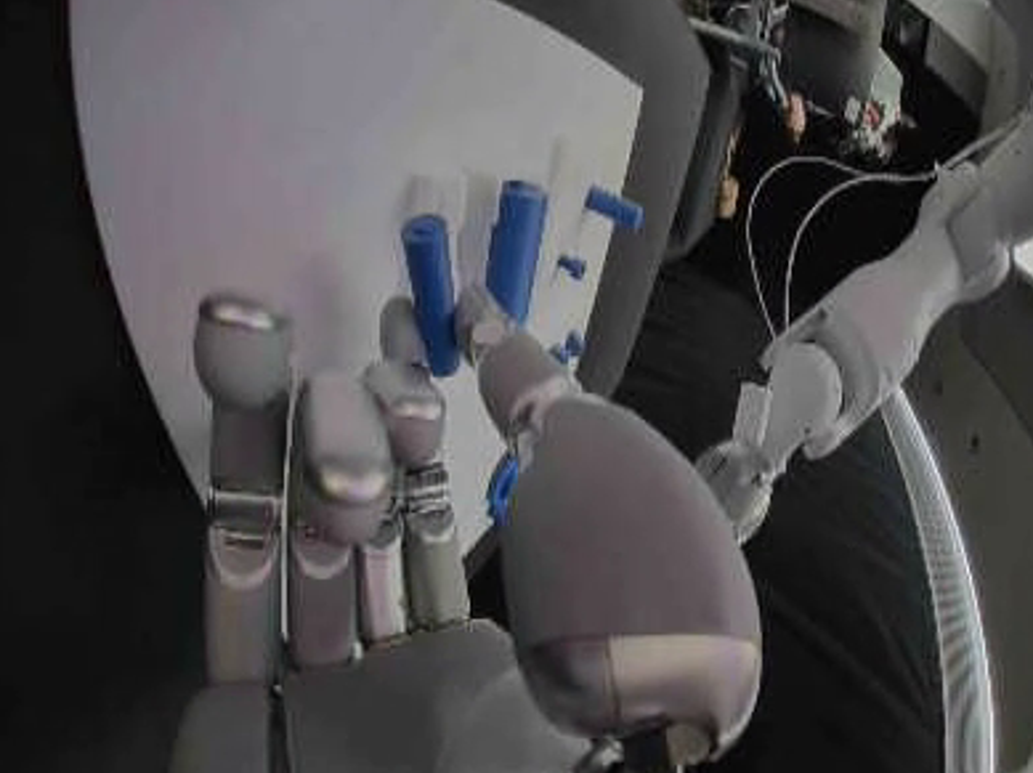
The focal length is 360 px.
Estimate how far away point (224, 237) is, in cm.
8.6
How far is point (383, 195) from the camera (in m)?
0.122
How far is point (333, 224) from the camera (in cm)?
11.2
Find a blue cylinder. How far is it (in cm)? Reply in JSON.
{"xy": [521, 208], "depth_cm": 14.8}
